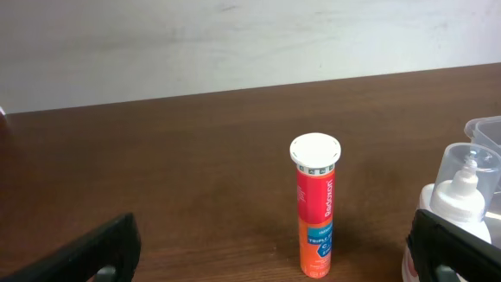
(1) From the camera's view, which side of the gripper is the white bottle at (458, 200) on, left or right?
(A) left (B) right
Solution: (B)
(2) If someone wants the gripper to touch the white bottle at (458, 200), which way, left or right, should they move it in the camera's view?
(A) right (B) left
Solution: (A)
